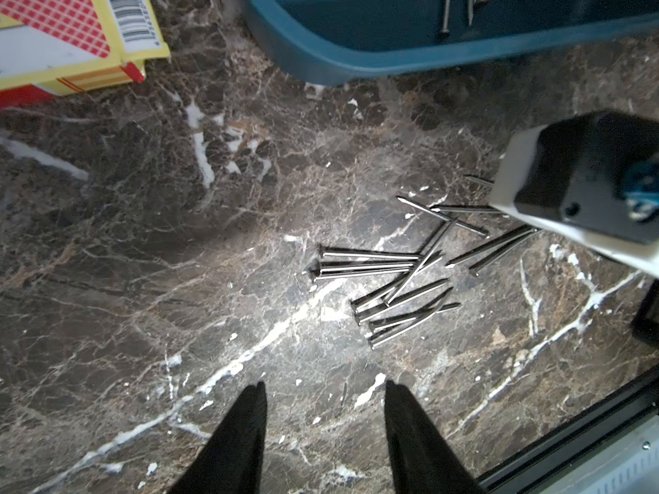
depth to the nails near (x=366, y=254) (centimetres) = 18
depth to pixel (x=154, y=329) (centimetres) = 15
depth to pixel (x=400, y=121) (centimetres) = 17
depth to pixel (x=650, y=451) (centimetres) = 32
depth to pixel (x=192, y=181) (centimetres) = 14
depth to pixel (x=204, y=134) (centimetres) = 14
